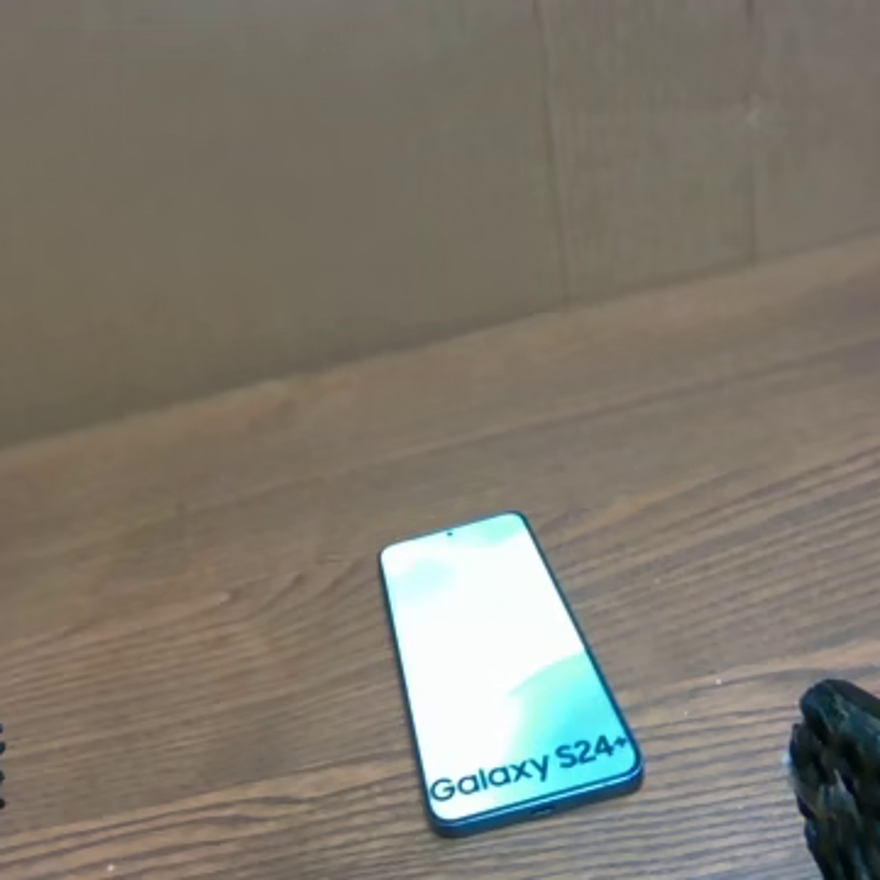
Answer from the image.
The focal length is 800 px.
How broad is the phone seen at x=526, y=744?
~7.5 centimeters
